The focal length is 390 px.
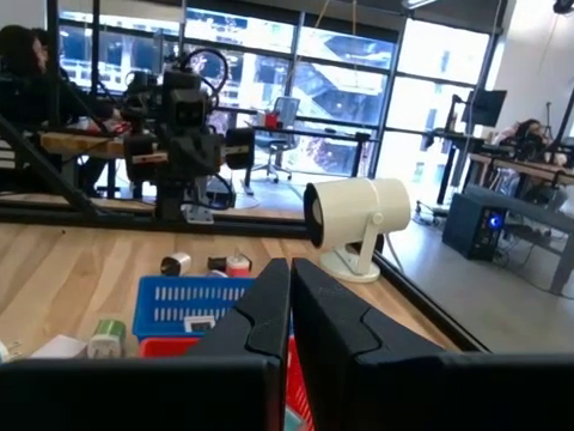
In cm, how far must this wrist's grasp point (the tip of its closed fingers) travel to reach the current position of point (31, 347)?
38.4

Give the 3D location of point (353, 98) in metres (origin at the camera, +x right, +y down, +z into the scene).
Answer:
(0.756, -1.346, 4.542)

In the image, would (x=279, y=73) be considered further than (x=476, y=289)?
Yes

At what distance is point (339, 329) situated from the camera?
67 mm

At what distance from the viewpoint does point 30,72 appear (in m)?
1.599

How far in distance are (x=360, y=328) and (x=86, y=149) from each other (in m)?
1.733

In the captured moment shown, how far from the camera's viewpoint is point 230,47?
4165 millimetres

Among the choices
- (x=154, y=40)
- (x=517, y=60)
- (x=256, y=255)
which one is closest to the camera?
(x=256, y=255)

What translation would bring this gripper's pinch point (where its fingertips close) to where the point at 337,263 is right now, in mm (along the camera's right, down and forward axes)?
(81, 63, 552)

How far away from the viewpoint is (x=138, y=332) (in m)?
0.369

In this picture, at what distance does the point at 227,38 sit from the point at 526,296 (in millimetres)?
3626

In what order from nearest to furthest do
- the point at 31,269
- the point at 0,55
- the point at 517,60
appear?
the point at 31,269 → the point at 0,55 → the point at 517,60

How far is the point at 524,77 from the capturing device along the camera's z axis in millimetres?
4152

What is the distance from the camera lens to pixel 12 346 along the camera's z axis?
14.29 inches

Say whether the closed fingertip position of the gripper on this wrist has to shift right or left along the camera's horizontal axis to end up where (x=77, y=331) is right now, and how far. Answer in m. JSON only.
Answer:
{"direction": "left", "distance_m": 0.230}

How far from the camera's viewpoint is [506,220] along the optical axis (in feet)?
11.286

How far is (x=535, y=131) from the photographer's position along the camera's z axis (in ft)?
11.571

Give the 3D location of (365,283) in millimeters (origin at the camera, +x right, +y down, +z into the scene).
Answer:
(124, 108, 637)

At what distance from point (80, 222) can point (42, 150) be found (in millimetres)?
1116

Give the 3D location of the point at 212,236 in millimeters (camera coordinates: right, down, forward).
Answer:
(-143, 40, 734)

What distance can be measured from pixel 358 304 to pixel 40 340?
419 millimetres

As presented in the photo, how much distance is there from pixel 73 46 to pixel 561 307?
4268mm

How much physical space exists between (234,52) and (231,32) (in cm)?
19.6

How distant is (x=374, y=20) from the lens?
14.242ft

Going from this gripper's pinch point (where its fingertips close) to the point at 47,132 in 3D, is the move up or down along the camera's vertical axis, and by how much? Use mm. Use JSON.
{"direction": "up", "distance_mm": 372}

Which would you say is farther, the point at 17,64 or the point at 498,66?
the point at 498,66

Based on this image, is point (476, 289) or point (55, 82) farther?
point (476, 289)
